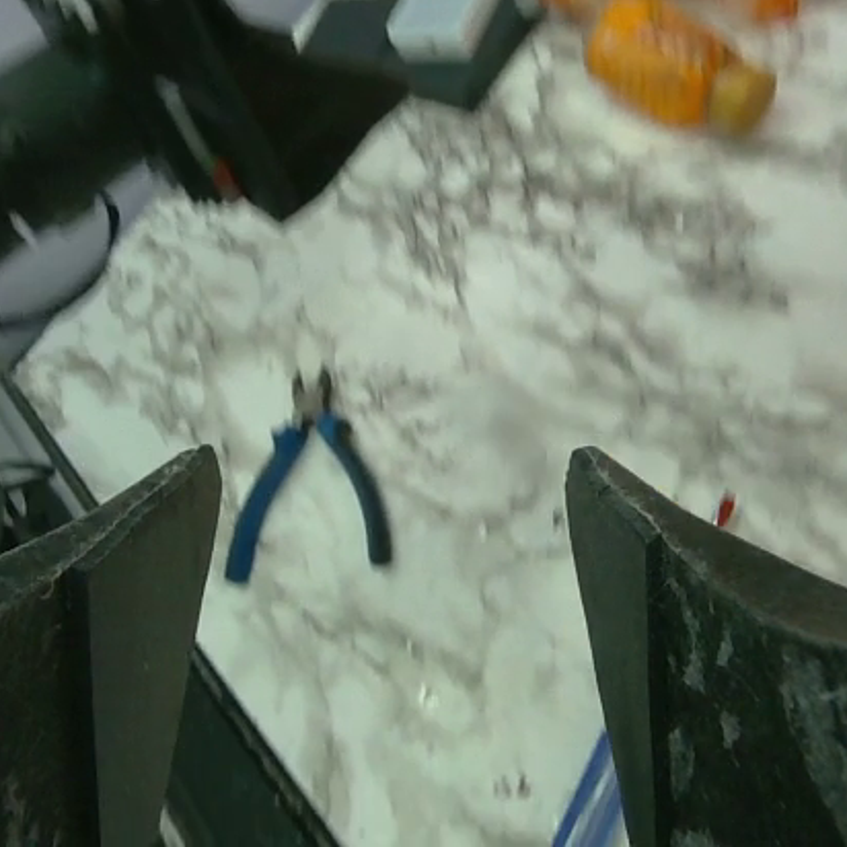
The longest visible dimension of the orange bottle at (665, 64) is 0.119 m.
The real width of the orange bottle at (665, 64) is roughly 0.060 m.
